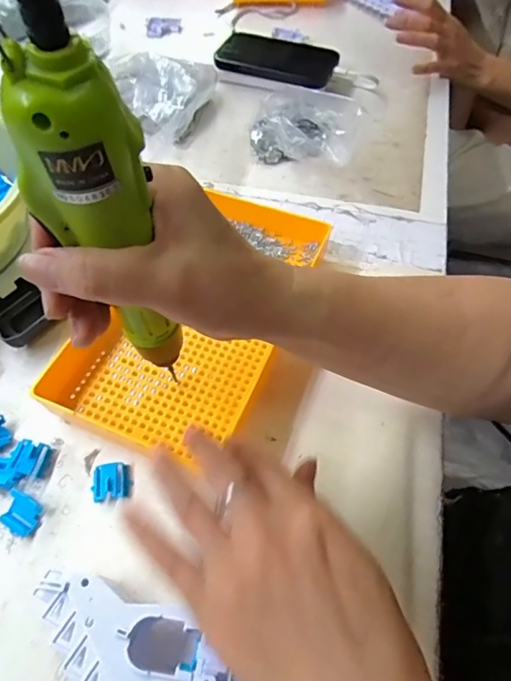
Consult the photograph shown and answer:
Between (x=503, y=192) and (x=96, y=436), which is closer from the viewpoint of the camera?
(x=96, y=436)

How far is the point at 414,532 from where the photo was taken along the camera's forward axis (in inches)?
12.45

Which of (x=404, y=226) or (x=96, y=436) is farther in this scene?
(x=404, y=226)

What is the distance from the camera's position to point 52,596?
274 mm

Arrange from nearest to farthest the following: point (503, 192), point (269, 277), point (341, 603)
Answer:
1. point (341, 603)
2. point (269, 277)
3. point (503, 192)

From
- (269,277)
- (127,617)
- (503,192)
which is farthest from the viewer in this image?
(503,192)

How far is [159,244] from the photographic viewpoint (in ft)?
0.659

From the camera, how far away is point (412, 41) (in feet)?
1.863

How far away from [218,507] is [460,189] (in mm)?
607

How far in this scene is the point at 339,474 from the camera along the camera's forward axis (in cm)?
33.9

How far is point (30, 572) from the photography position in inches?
11.92

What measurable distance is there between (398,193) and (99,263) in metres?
0.390

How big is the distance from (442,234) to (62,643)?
44.5 cm

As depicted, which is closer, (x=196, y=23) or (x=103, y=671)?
(x=103, y=671)

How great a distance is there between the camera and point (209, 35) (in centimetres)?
67.6

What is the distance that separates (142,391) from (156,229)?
0.187 metres

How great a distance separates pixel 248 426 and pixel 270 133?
33.9 cm

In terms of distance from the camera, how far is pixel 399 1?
1.863 ft

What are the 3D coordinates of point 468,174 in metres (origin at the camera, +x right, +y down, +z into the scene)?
(0.292, -0.228, 0.642)

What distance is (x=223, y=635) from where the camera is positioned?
19.0 centimetres

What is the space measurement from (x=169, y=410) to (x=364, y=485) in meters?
0.153

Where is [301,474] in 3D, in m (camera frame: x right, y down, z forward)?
(0.025, 0.072, 0.252)

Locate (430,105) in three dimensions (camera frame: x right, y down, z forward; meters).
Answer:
(0.217, -0.291, 0.579)
